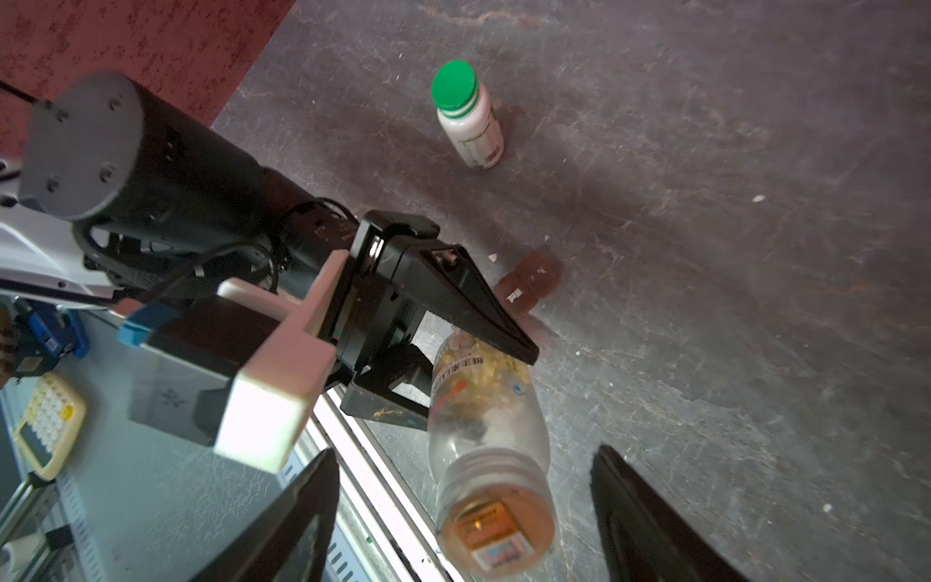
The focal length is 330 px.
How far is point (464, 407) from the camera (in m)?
0.130
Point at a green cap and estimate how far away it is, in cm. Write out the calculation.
Pixel: (454, 86)
Edges: (432, 96), (475, 75)
Apparent size = sqrt((475 - 432)^2 + (96 - 75)^2) = 48 px
Real size: about 4.0 cm
Distance = focal length * real size / apparent size = 330 * 4.0 / 48 = 27.5 cm
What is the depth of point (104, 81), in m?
0.133
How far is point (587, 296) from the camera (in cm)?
32.3
